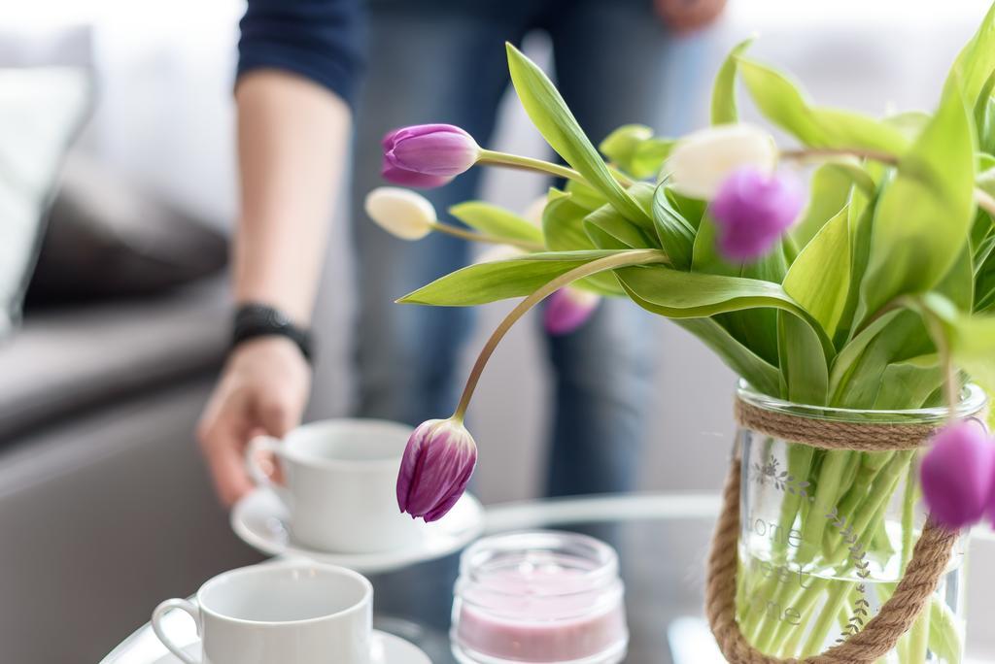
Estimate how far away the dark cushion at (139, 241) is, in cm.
230.6
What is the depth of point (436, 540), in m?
1.219
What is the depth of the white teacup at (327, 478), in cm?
118.3
